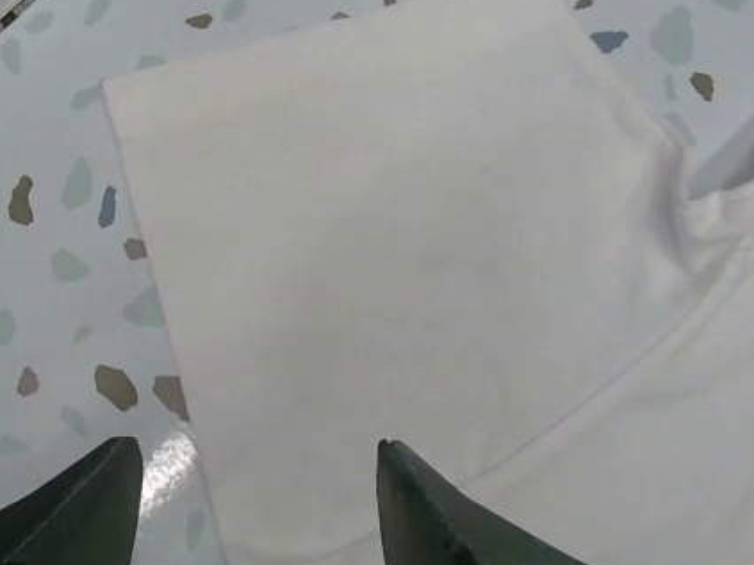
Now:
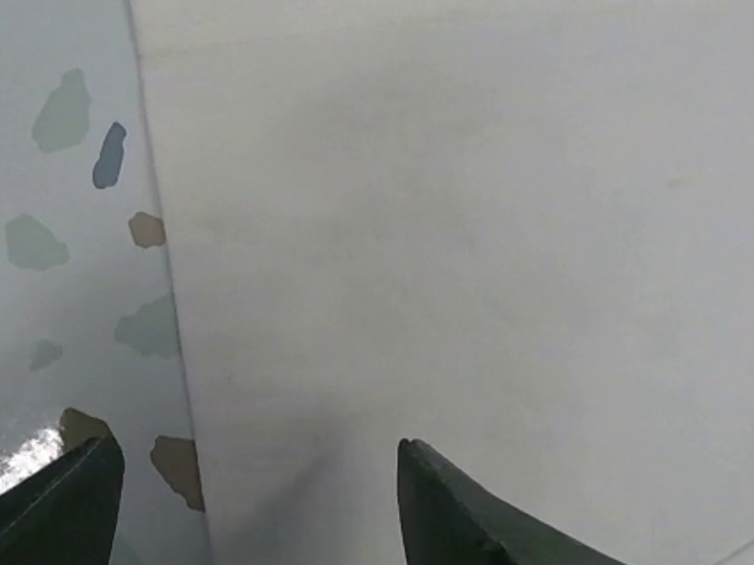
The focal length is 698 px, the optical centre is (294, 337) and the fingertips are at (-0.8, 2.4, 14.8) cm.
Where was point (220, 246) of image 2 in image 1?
[181, 253]
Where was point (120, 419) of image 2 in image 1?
[131, 368]
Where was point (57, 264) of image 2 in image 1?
[84, 277]
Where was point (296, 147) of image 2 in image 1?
[222, 184]
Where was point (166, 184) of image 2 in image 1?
[143, 219]
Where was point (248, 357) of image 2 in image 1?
[208, 321]
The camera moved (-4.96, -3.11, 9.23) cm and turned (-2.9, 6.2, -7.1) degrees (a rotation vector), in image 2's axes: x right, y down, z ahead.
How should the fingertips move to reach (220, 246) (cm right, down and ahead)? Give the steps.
In image 1: (181, 253)
Lens distortion: small
Without the rotation = (181, 253) rotated by (2.9, -6.2, 7.1) degrees = (115, 196)
Shift in x = 115 - 220 = -105 px
Pixels from centre = 115 - 294 = -179 px
Depth = (focal length * move right - pixels from centre * move ahead) / shift = (698 * (-4.96) - (-179) * 9.23) / (-105) = (-3462.08 - (-1652.17)) / (-105) = -1809.91 / (-105) = 17.2 cm
Right of the camera = (x - centre x) * depth / focal length = (220 - 294) * 17.2 / 698 = -1.8 cm
Down from the camera = (y - centre y) * depth / focal length = (246 - 337) * 17.2 / 698 = -2.2 cm
Offset = (right, down, depth) - fingertips = (-1.8, -2.2, 17.2) - (-0.8, 2.4, 14.8) = (-1.0, -4.6, 2.4) cm
If I closed now, would that point be between the fingertips? no
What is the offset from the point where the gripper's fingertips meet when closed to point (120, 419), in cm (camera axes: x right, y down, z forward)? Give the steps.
In image 1: (131, 368)
Lens distortion: small
Without the rotation = (131, 368) rotated by (2.9, -6.2, 7.1) degrees = (49, 307)
Shift in y = 307 - 419 = -112 px
Pixels from centre = 307 - 337 = -30 px
Depth = (focal length * move down - pixels from centre * move ahead) / shift = (698 * (-3.11) - (-30) * 9.23) / (-112) = (-2170.78 - (-276.9)) / (-112) = -1893.88 / (-112) = 16.9 cm
Right of the camera = (x - centre x) * depth / focal length = (120 - 294) * 16.9 / 698 = -4.2 cm
Down from the camera = (y - centre y) * depth / focal length = (419 - 337) * 16.9 / 698 = 2.0 cm
Offset = (right, down, depth) - fingertips = (-4.2, 2.0, 16.9) - (-0.8, 2.4, 14.8) = (-3.4, -0.4, 2.1) cm
If I closed now, would that point be between the fingertips? no
